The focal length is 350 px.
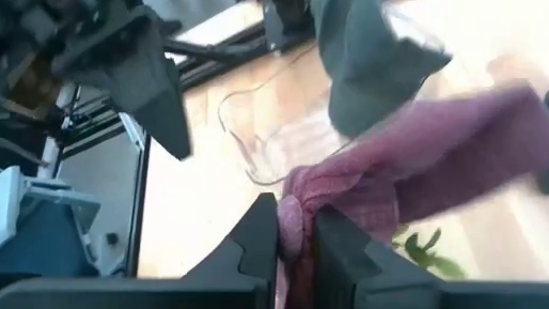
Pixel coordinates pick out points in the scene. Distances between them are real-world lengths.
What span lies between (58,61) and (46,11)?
2.5 cm

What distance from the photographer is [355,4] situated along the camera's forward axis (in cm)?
33.5

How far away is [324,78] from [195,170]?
0.27 metres

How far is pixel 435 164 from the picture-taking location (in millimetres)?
119

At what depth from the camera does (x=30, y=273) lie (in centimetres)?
115.8

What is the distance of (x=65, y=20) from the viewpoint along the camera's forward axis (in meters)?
0.17

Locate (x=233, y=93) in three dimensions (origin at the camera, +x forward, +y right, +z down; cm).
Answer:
(65.3, -7.8, -11.4)

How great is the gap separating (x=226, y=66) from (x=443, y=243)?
19.28 inches

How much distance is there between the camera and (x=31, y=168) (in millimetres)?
2593

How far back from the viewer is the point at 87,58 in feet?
0.59

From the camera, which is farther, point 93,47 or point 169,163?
point 169,163

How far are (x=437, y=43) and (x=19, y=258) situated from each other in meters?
1.42

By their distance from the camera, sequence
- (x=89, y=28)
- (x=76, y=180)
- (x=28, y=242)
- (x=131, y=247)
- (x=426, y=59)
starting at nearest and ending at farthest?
(x=89, y=28) < (x=426, y=59) < (x=131, y=247) < (x=28, y=242) < (x=76, y=180)

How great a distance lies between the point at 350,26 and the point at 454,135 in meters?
0.26

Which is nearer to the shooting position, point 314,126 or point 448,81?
point 448,81

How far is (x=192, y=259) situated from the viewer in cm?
51.8

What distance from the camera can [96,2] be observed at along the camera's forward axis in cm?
17.0

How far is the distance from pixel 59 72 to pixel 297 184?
153 millimetres

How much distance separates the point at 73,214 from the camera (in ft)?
4.17

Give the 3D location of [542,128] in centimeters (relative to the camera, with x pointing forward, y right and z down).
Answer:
(11.7, 8.7, -0.8)

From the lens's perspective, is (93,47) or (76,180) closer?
(93,47)

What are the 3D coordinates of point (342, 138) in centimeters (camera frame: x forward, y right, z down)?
(50.1, 9.5, -2.3)

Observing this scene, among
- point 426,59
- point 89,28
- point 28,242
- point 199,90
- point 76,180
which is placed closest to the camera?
point 89,28
